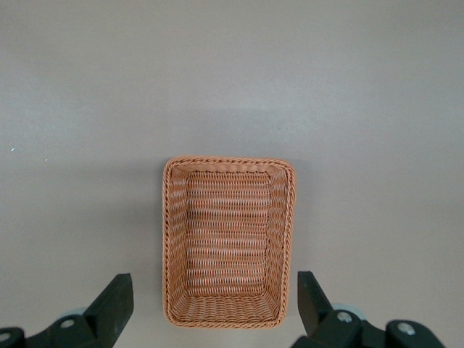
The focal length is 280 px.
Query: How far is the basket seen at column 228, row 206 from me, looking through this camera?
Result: 57.8 centimetres
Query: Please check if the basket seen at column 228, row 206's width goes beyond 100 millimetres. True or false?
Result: true
